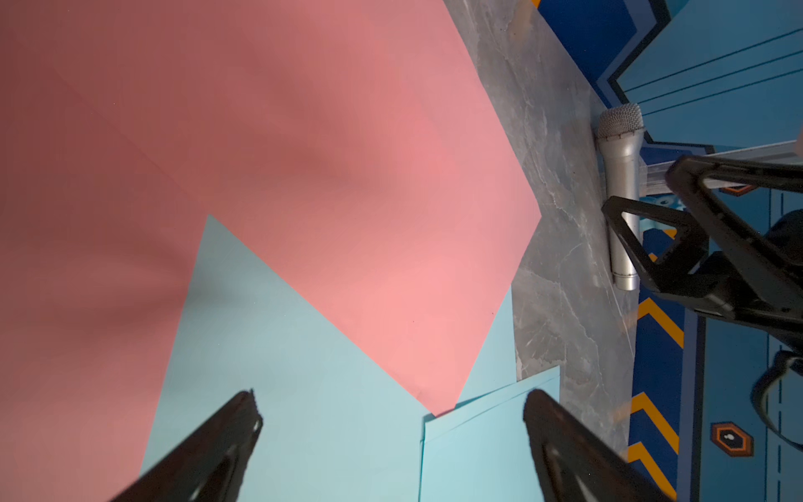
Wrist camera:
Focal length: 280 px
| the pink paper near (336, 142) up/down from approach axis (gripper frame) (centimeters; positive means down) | -7 |
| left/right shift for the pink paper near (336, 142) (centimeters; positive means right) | -3 |
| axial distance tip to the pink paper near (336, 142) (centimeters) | 10 |
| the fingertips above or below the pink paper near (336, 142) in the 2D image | below |
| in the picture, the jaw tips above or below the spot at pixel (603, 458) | above |
